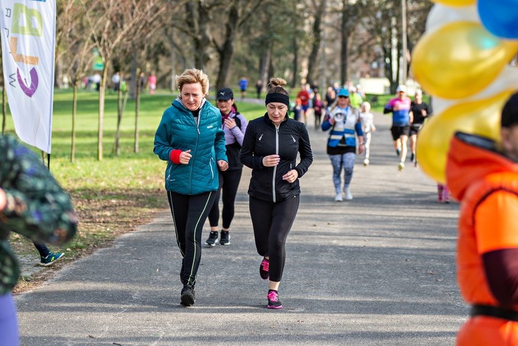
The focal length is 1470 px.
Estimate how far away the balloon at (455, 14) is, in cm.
573.8
